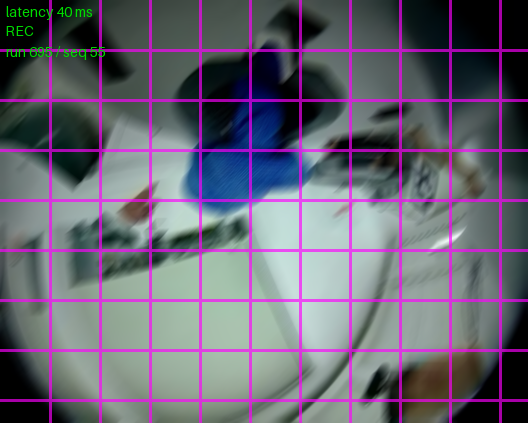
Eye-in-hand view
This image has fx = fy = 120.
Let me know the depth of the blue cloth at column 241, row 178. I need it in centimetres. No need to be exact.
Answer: 7
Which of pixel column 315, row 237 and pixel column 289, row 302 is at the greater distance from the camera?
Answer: pixel column 315, row 237
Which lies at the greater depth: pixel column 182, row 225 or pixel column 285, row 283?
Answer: pixel column 285, row 283
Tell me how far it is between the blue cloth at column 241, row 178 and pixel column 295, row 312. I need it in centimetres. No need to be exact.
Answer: 105
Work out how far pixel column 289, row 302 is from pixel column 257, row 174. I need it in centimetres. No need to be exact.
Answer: 99
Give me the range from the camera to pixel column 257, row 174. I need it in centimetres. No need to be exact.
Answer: 7
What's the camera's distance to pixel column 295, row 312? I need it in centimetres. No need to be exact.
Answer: 76
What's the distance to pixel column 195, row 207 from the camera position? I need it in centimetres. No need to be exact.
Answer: 59
